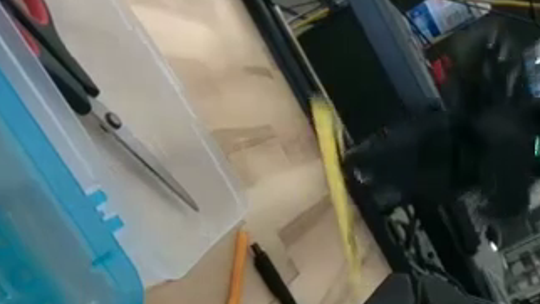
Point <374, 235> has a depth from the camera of 0.753m.
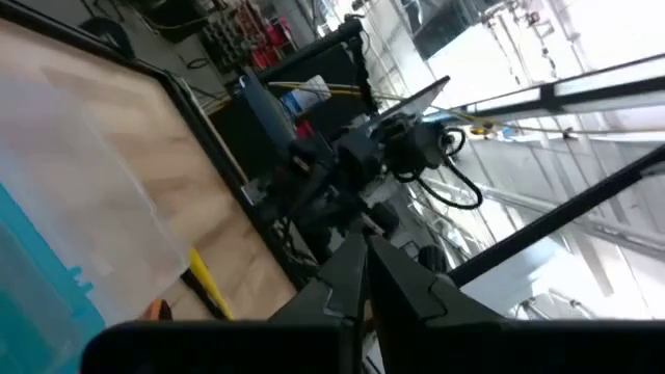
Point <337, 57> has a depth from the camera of 1.395m.
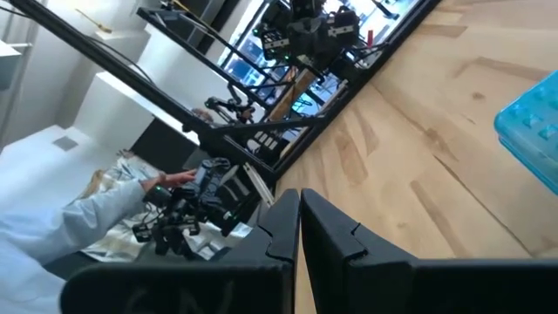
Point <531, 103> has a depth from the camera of 0.195m.
